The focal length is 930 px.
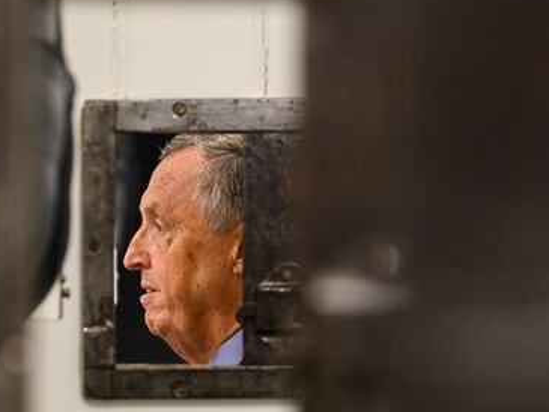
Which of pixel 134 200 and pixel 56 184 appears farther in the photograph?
pixel 134 200

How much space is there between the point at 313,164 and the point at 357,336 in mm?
100

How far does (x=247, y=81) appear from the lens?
3.44 ft

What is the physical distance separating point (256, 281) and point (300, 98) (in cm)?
22

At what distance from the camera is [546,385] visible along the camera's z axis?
0.34 meters

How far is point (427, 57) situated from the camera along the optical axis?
1.11ft

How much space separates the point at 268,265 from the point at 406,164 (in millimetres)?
763

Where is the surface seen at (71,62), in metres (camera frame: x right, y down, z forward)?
(-0.20, -0.14, 0.94)

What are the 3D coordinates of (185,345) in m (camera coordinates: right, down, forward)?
(-0.11, 0.18, 1.20)

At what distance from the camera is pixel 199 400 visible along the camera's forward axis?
0.99 meters

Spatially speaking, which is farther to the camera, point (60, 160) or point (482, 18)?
point (60, 160)

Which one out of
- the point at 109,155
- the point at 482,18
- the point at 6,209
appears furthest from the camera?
the point at 109,155

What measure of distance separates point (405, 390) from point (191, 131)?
2.54 ft

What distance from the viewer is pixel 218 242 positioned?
1248mm

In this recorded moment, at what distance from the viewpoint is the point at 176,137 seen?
3.63ft

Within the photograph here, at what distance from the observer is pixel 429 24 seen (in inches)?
13.3

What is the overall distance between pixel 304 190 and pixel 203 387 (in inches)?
22.4

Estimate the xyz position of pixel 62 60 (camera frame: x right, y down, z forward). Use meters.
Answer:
(-0.19, -0.13, 0.83)

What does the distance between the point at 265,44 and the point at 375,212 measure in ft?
2.00

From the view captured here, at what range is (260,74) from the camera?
3.36 feet

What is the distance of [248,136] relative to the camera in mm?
1083

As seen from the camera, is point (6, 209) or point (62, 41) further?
point (62, 41)

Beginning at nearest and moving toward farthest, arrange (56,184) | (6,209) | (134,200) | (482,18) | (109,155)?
(482,18)
(6,209)
(56,184)
(109,155)
(134,200)
